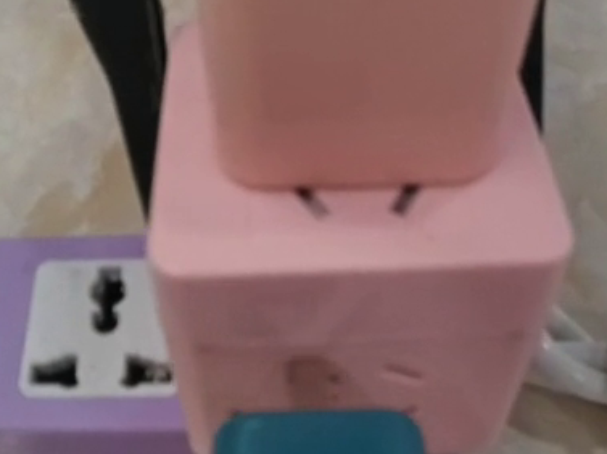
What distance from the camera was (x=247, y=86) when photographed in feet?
0.325

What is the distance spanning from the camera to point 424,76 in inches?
3.86

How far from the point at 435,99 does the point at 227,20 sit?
0.090 ft

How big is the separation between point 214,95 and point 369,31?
0.022m

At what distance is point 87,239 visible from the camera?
190 millimetres

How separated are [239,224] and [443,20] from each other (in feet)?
0.119

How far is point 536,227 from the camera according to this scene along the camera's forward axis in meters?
0.106

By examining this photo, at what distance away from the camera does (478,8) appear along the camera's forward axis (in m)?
0.091

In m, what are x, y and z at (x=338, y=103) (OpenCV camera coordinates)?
(0.004, -0.015, 0.100)

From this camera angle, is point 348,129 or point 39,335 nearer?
point 348,129

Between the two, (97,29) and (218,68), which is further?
(97,29)

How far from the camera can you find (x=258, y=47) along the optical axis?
0.311 ft

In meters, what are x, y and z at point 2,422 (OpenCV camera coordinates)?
(-0.062, 0.040, 0.162)

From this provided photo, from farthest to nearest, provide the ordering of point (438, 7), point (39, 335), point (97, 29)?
point (39, 335)
point (97, 29)
point (438, 7)

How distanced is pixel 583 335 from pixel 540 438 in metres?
0.031

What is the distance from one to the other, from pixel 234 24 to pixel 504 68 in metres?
0.033

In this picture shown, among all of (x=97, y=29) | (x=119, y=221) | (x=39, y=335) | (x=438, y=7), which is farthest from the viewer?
(x=119, y=221)

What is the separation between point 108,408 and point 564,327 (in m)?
0.115

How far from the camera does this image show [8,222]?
0.225 metres

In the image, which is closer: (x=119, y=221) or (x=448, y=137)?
(x=448, y=137)

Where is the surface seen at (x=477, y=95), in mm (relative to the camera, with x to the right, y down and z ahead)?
(22, -16, 100)

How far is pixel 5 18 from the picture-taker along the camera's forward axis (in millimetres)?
280

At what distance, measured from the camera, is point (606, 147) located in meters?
0.252
